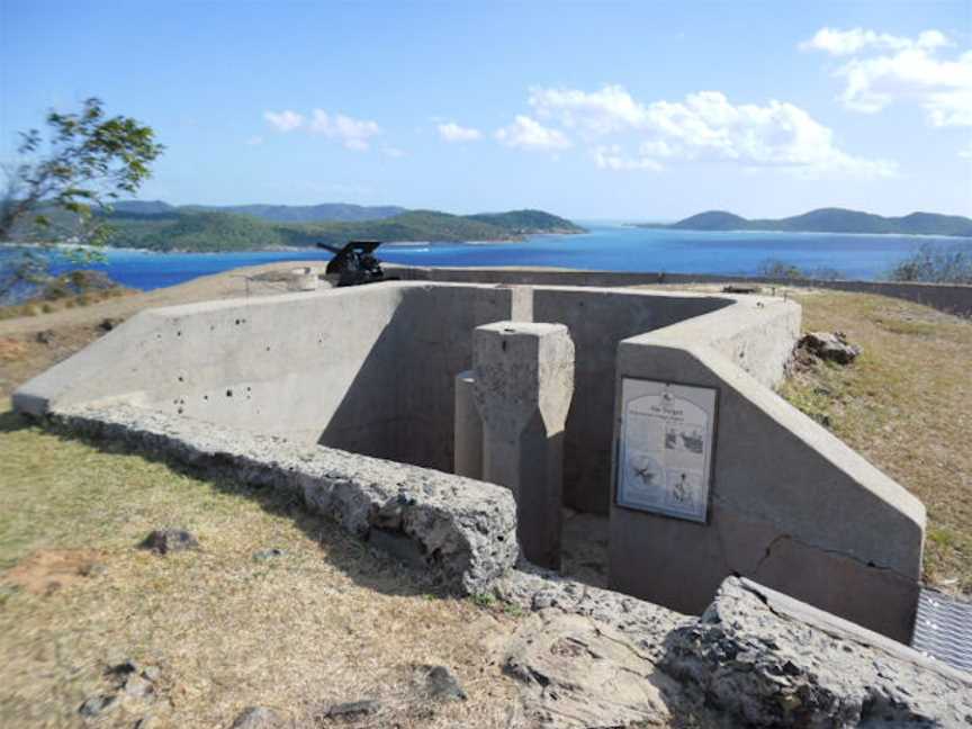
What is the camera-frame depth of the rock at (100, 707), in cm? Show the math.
Opposite edges: (81, 715), (116, 694)
Physical size parallel to the image plane ≈ 19.0 cm
Size in the image = sqrt((116 - 81)^2 + (715 - 694)^2) = 41 px
Focal length ≈ 740 px
Depth = focal length * physical size / size in the image = 740 * 19.0 / 41 = 342.9 cm
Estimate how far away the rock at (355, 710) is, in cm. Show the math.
Opposite edges: (323, 714), (380, 705)
Physical size parallel to the image plane ≈ 27.8 cm
Size in the image = sqrt((380 - 323)^2 + (714 - 705)^2) = 58 px
Depth = focal length * physical size / size in the image = 740 * 27.8 / 58 = 354.7 cm
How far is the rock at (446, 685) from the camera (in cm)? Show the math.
Opposite edges: (426, 688), (462, 688)
Physical size parallel to the image plane ≈ 18.6 cm
Size in the image = 462 - 426 = 36 px
Depth = focal length * physical size / size in the image = 740 * 18.6 / 36 = 382.3 cm
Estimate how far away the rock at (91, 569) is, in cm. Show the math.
Opposite edges: (77, 568), (106, 568)
Physical size parallel to the image plane ≈ 18.2 cm
Size in the image = 106 - 77 = 29 px
Depth = focal length * physical size / size in the image = 740 * 18.2 / 29 = 464.4 cm
